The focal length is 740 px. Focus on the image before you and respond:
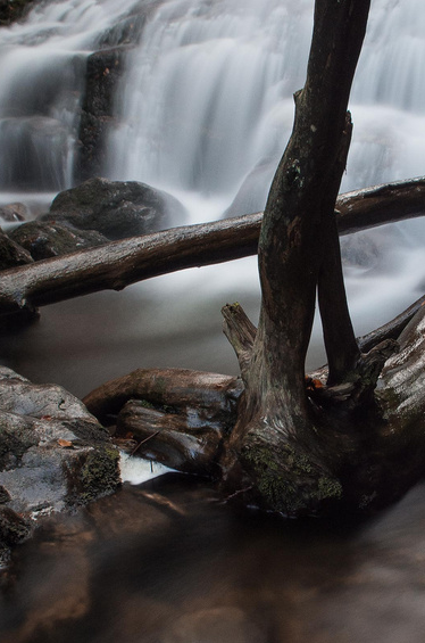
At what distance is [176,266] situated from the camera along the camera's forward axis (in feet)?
18.4

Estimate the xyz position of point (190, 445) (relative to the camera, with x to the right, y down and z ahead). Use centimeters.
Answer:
(-12, 67, 395)

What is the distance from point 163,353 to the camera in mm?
6101

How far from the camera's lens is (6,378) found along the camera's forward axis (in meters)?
4.62

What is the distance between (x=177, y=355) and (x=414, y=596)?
347 centimetres

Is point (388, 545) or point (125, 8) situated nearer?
point (388, 545)

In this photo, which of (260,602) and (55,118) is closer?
(260,602)

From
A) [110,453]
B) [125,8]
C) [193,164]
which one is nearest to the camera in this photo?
[110,453]

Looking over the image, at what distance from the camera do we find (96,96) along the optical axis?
10.6 m

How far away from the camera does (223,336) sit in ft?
20.9

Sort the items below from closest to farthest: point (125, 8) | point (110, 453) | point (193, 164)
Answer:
1. point (110, 453)
2. point (193, 164)
3. point (125, 8)

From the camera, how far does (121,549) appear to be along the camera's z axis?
3.42 meters

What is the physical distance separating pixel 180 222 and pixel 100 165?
80.6 inches

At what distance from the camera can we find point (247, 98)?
10.1 meters

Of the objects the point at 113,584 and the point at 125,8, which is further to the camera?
the point at 125,8

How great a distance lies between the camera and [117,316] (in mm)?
6910

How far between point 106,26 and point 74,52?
889 mm

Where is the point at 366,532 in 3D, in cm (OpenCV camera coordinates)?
(71, 97, 330)

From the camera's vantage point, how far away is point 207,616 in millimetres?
2899

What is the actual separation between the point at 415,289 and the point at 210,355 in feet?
7.14

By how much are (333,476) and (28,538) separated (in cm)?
144

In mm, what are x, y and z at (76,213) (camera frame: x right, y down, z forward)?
(-1468, -1165, 8372)

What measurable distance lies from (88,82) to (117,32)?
126cm
